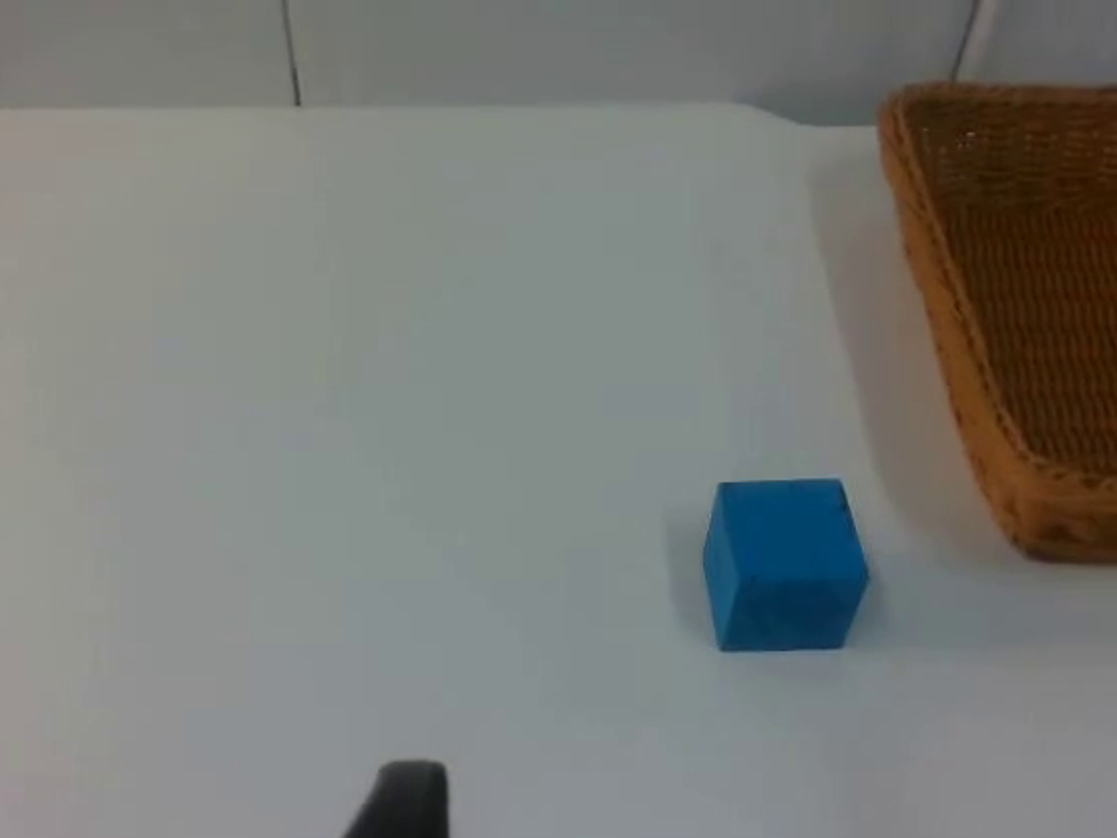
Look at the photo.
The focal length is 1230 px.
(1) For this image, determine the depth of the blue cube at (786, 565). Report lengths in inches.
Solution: That's 18.1 inches.
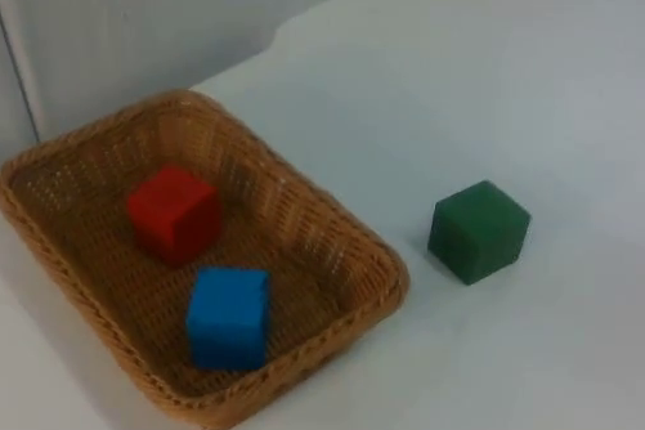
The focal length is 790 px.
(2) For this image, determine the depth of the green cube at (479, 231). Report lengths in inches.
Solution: That's 22.6 inches.
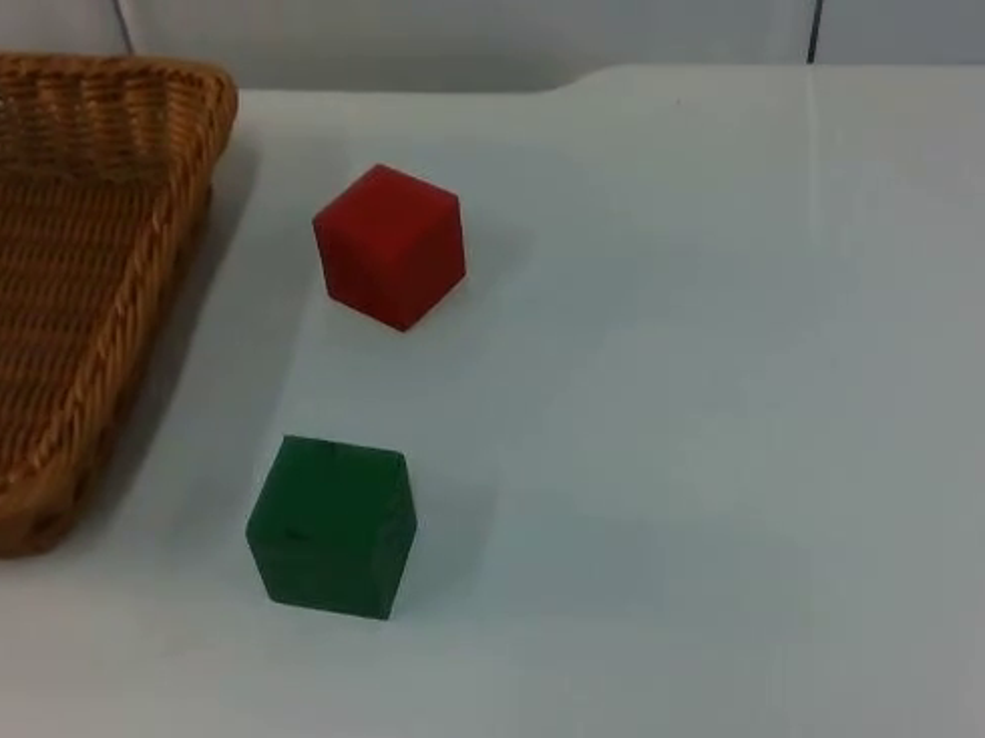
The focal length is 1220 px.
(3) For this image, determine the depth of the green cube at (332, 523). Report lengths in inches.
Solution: That's 17.9 inches.
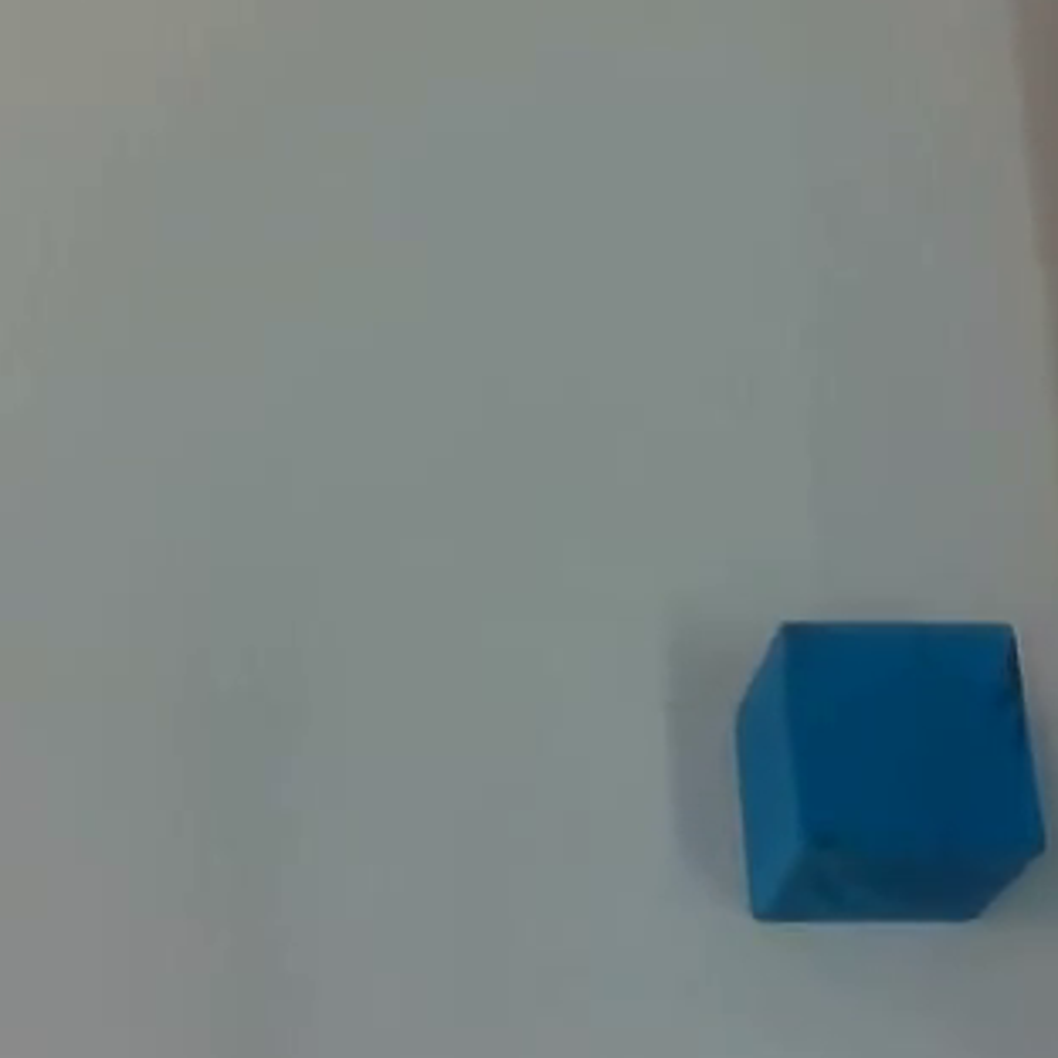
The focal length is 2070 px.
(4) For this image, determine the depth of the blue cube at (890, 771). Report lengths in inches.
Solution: That's 16.1 inches.
